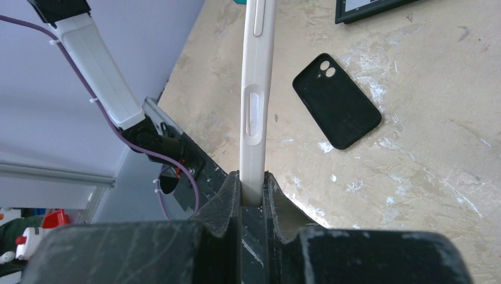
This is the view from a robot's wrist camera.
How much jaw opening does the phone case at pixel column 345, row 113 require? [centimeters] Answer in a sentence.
For the phone case at pixel column 345, row 113, the width is 7.5 centimeters.
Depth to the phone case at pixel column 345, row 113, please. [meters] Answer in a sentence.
The camera sees the phone case at pixel column 345, row 113 at a depth of 0.364 meters.
